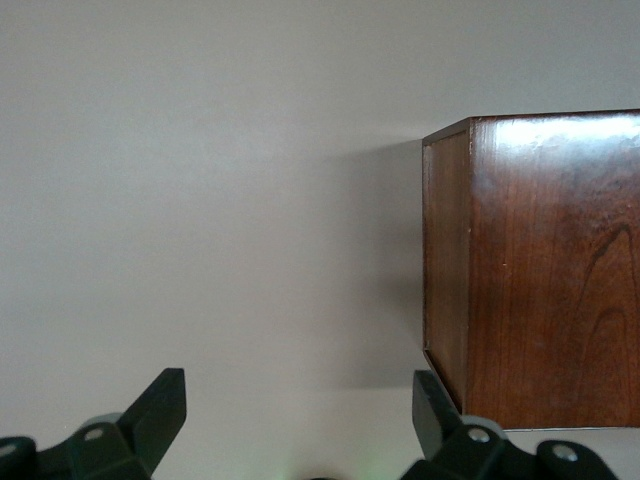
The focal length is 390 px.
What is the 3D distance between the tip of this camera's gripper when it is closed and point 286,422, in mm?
563

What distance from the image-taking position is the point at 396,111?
582 millimetres

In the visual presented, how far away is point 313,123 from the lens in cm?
58.8

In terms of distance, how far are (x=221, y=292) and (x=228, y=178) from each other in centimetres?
18.5

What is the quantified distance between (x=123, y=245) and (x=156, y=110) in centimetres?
22.1

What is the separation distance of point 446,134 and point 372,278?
0.26 meters

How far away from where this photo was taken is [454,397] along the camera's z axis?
469mm

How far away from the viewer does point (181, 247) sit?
0.62m

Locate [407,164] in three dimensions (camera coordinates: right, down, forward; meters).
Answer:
(0.129, -0.122, 0.593)

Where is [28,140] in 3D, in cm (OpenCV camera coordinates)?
(-46.2, -16.3, 60.2)

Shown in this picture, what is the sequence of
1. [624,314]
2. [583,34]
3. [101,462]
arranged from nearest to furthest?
1. [101,462]
2. [624,314]
3. [583,34]

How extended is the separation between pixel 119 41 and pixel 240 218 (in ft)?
1.04

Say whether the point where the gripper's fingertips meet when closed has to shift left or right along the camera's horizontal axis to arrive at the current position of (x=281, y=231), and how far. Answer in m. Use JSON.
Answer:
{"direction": "left", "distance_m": 0.056}

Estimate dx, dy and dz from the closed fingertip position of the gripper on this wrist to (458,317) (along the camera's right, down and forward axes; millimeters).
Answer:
(166, 22, 281)

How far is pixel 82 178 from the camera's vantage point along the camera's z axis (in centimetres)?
61.0

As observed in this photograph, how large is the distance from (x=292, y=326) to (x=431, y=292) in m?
0.23

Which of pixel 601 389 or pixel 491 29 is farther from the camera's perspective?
pixel 491 29

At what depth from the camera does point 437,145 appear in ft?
1.68

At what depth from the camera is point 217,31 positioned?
1.871ft

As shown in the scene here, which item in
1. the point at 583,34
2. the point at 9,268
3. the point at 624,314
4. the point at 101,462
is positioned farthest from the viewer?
the point at 9,268

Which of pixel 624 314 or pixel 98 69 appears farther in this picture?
pixel 98 69

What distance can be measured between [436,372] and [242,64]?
0.54m

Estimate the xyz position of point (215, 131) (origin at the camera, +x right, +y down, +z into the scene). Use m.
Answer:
(-0.165, -0.173, 0.594)

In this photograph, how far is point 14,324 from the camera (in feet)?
2.13

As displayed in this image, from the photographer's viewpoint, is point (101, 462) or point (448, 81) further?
point (448, 81)

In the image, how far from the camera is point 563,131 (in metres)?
0.38

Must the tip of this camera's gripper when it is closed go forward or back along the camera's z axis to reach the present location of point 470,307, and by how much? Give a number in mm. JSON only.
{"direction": "forward", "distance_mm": 246}
